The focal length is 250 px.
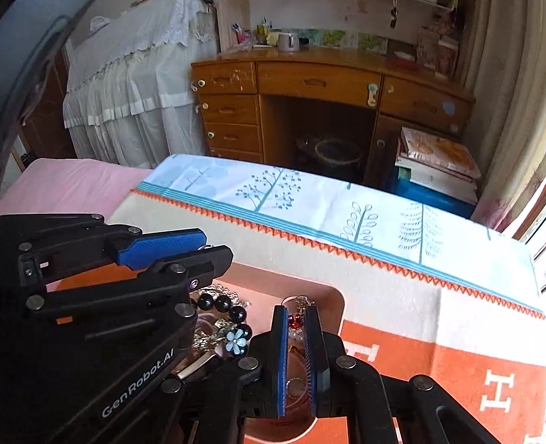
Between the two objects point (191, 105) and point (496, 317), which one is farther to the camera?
point (191, 105)

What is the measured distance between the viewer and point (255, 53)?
0.943 m

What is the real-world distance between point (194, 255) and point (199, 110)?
1.314 meters

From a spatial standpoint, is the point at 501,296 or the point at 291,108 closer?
the point at 501,296

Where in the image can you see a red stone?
(296, 320)

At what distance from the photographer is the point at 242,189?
362 millimetres

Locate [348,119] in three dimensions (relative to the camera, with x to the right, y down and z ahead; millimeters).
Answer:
(378, -544, 1184)

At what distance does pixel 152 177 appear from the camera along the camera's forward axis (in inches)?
16.39

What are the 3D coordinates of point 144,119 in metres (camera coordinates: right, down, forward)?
(-0.728, -0.598, 1.193)

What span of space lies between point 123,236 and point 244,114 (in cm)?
110.5

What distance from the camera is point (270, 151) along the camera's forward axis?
1245 mm

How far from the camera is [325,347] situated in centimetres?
7.9

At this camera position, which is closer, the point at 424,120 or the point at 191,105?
the point at 424,120

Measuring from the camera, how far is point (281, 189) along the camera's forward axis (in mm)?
355

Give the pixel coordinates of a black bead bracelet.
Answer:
[224, 302]

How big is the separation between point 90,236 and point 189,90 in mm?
1318

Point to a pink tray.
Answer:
[338, 300]

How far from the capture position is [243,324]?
196mm

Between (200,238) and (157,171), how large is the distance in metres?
0.346

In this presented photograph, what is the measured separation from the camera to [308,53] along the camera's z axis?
2.936 ft
